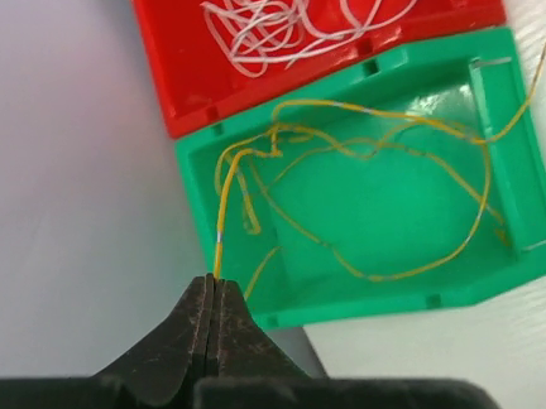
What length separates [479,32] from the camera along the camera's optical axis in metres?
0.241

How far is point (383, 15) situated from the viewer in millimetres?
296

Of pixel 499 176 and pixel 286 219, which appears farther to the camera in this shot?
pixel 286 219

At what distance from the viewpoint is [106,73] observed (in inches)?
13.89

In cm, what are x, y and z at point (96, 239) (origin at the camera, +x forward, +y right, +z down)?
(27.5, -10.1, 2.0)

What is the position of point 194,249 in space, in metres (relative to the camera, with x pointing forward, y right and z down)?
(0.339, -0.055, 0.031)

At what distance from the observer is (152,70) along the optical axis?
0.288 m

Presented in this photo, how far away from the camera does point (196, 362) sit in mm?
82

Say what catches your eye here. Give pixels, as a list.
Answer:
- cable [376, 278]

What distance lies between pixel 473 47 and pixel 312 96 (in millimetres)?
76

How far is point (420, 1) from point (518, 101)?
0.082 metres

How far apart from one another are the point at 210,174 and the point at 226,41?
0.095 meters

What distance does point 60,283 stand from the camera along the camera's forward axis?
0.793ft

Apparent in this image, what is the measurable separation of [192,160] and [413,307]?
0.473 feet

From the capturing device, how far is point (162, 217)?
328mm

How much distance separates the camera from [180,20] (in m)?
0.303

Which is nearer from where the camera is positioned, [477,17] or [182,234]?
[477,17]
